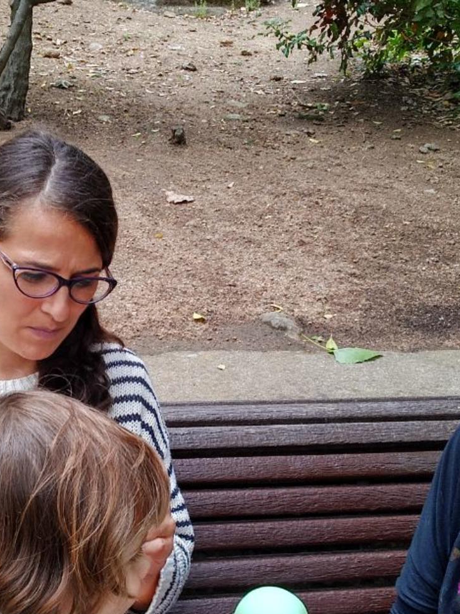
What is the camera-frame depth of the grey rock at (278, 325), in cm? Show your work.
Edges: (262, 314), (301, 332)
Real span parallel to the image plane: about 19.3 cm
Span in the image = sqrt((301 - 262)^2 + (332 - 314)^2) = 43 px
Focal length: about 1010 px
Distance = focal length * real span / span in the image = 1010 * 19.3 / 43 = 453.3 cm
